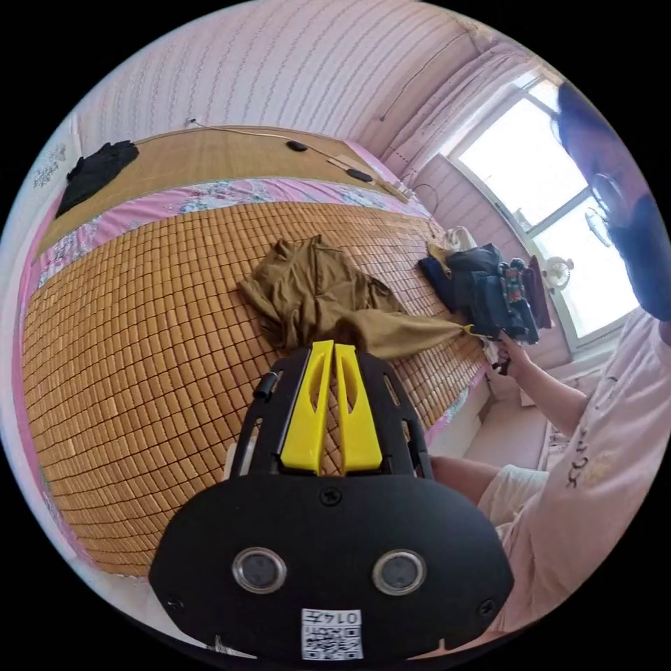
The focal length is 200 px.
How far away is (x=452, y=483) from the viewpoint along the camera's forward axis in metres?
0.354

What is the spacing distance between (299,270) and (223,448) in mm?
407

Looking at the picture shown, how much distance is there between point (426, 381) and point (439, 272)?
17.21 inches

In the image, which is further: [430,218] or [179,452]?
[430,218]

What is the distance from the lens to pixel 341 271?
0.509 metres

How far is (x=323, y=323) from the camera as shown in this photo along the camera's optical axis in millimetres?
372

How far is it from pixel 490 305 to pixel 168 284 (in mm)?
950

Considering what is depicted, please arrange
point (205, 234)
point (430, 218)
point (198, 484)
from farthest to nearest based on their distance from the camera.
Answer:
point (430, 218)
point (205, 234)
point (198, 484)

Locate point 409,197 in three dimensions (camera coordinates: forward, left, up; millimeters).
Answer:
(915, -417, 844)

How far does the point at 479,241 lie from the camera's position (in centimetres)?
120.9

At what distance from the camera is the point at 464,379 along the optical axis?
58.7 centimetres

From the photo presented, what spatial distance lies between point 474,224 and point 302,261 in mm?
1578

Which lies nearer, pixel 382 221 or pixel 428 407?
pixel 428 407

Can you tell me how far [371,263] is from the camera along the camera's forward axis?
57.8 centimetres

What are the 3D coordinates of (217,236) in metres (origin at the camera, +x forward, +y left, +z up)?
(0.387, 0.296, 0.260)

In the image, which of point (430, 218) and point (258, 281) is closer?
point (258, 281)

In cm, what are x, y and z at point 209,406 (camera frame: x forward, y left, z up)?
(27.9, 21.5, -10.7)

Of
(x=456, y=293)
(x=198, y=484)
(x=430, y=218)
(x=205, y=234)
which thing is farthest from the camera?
(x=430, y=218)

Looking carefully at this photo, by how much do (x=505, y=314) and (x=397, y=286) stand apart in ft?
1.523

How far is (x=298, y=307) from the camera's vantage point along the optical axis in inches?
16.51

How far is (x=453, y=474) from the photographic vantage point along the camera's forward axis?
14.76 inches

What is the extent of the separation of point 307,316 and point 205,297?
213 mm

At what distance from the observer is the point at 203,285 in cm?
33.8
